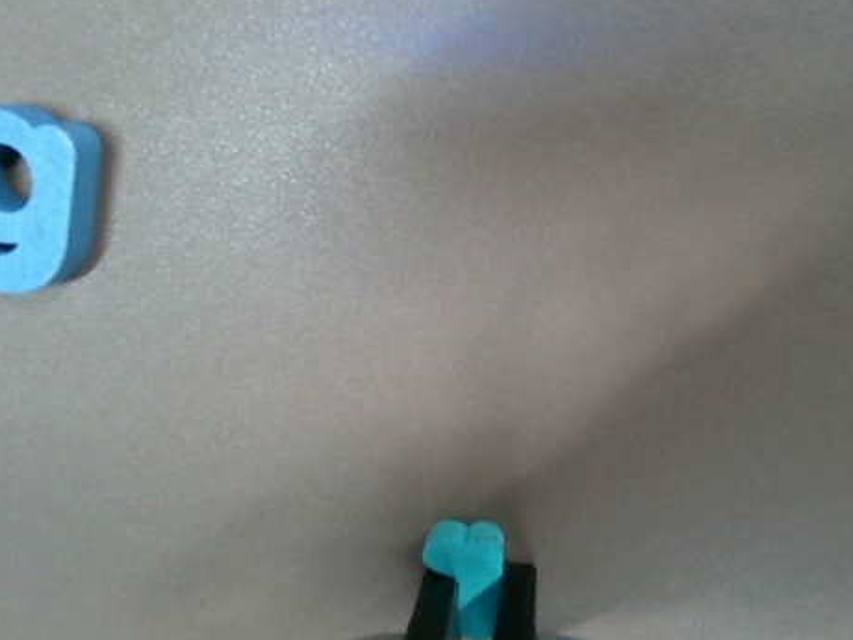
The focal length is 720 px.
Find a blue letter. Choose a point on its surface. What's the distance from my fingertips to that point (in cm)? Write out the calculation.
Where the fingertips would meet: pixel (484, 609), depth: about 16.4 cm
Blue letter: pixel (13, 243), depth: about 13.3 cm
Forward = object depth - fingertip depth = 13.3 - 16.4 = -3.1 cm
Right of the fingertips: about -8.6 cm
Down from the fingertips: about -7.9 cm
Straight-line distance = sqrt(forward^2 + right^2 + down^2) = sqrt((-3.1)^2 + (-8.6)^2 + (-7.9)^2) = 12.1 cm
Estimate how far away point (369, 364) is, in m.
0.143
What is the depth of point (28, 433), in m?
0.148
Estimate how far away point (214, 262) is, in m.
0.137
